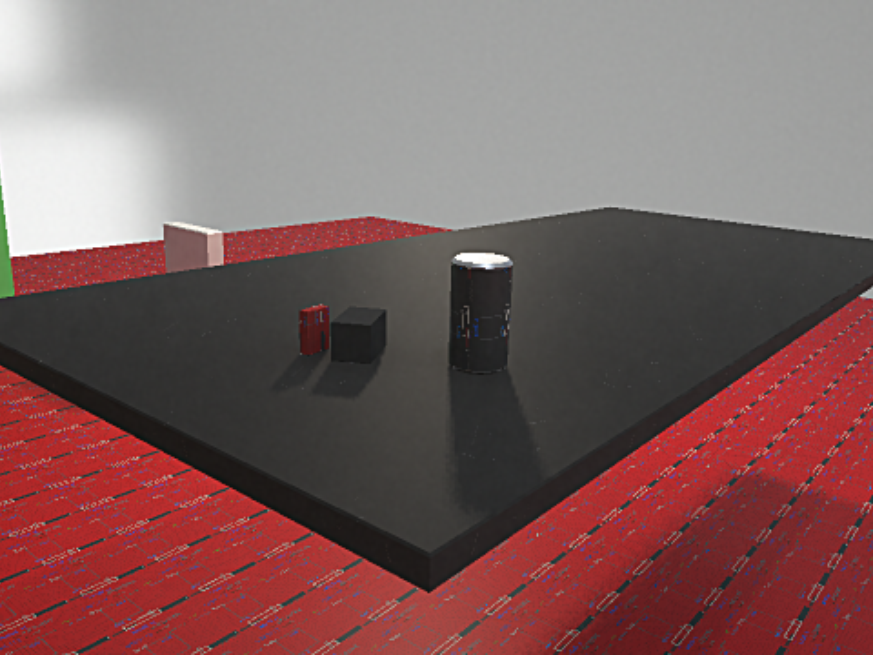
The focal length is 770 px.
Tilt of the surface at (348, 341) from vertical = 0°
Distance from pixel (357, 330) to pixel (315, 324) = 6 centimetres
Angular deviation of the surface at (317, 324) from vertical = 0°
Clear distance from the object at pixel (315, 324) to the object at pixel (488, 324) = 14 centimetres
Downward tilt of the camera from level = 16°
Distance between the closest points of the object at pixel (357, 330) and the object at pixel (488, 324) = 8 centimetres
